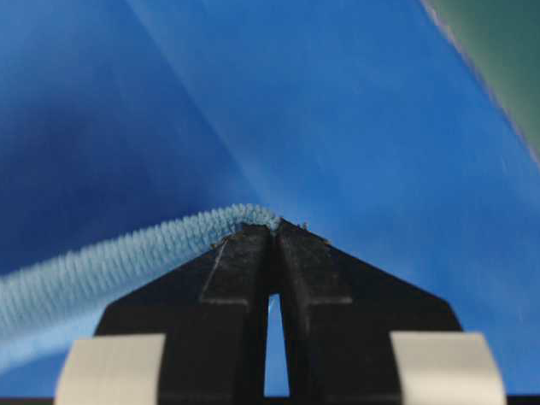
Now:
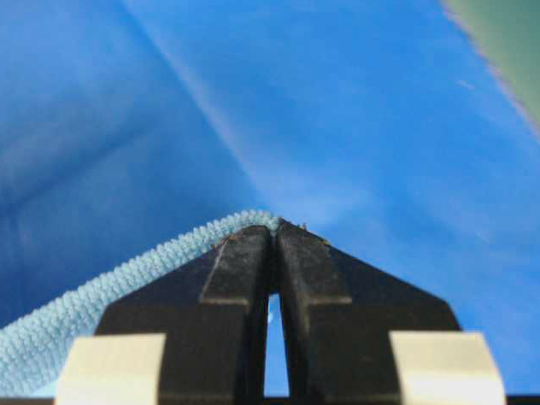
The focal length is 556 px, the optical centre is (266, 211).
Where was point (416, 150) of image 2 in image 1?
[467, 231]
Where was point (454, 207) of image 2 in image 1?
[504, 286]
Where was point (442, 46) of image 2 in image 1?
[491, 129]
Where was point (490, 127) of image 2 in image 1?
[538, 208]
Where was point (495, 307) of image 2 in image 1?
out of view
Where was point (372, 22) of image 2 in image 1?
[424, 107]
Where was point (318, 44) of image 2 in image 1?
[373, 128]
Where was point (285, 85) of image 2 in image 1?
[343, 169]
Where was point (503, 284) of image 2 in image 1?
out of view
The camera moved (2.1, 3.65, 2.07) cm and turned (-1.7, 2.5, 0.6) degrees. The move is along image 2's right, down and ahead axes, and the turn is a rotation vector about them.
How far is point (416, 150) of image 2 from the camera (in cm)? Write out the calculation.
In image 1: (467, 231)
Lens distortion: small
Corrected for the turn = (467, 231) rotated by (1.7, -2.5, -0.6) degrees = (440, 212)
Parallax in y = 212 - 150 = 62 px
Pixels from centre = 212 - 211 = 1 px
Depth = (focal length * move down - pixels from centre * move ahead) / parallax = (556 * 3.65 - 1 * 2.07) / 62 = (2029.4 - 2.07) / 62 = 2027.33 / 62 = 32.7 cm
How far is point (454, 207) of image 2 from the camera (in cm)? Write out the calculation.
In image 1: (504, 286)
Lens distortion: small
Corrected for the turn = (504, 286) rotated by (1.7, -2.5, -0.6) degrees = (476, 266)
Parallax in y = 266 - 207 = 59 px
Pixels from centre = 266 - 211 = 55 px
Depth = (focal length * move down - pixels from centre * move ahead) / parallax = (556 * 3.65 - 55 * 2.07) / 59 = (2029.4 - 113.85) / 59 = 1915.55 / 59 = 32.5 cm
